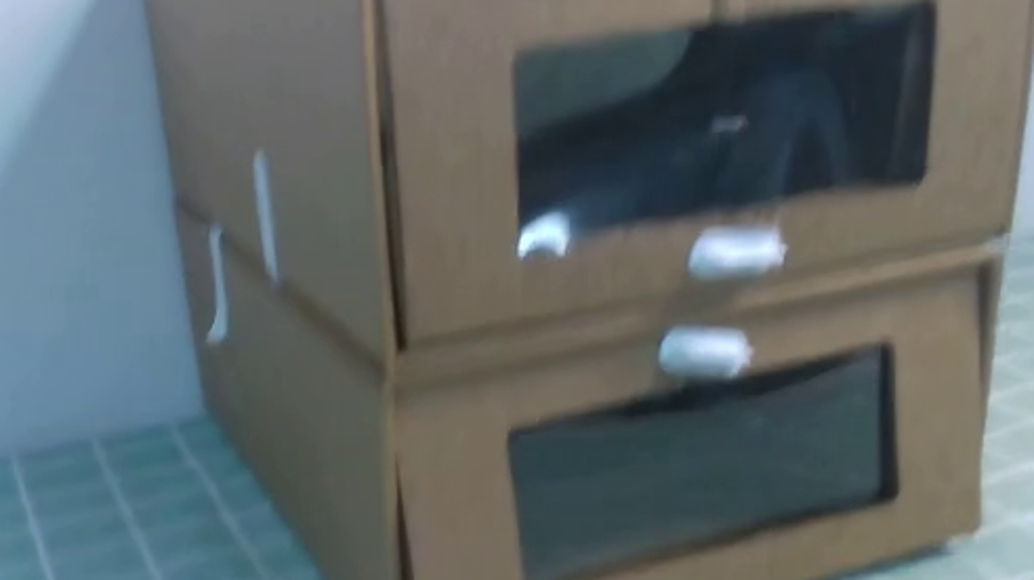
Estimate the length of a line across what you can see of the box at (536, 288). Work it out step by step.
Physical size ≈ 36.5 cm
Endpoints: (195, 320), (1001, 245)
Apparent size = √((1001 − 195)² + (320 − 245)²) = 809 px
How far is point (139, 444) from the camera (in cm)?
66.7
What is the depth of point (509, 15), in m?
0.384
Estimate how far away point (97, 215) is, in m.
0.639
